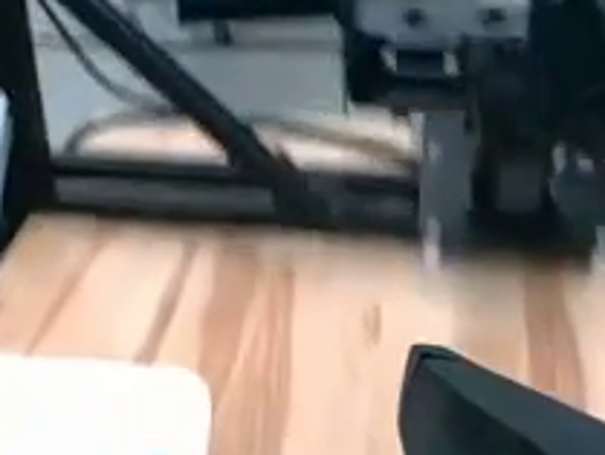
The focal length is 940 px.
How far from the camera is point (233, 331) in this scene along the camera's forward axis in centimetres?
61.8

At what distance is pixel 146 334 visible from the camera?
612 mm

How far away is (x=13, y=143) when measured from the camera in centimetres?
68.9

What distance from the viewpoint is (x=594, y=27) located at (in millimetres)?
229

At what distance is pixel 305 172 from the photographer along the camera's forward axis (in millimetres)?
706

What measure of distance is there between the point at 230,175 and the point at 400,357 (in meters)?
0.21

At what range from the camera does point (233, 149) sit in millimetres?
684

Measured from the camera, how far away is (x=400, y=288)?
0.66 meters

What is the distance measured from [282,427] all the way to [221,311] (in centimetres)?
11.3

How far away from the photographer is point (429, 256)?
0.68 m

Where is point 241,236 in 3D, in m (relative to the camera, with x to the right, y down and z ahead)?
(-0.048, 0.007, 0.709)

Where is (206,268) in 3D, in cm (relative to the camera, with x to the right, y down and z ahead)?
(-7.0, 2.9, 67.6)

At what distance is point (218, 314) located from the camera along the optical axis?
2.075 ft

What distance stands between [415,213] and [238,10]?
40.1 cm

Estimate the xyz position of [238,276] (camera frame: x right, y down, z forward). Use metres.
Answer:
(-0.047, 0.035, 0.667)
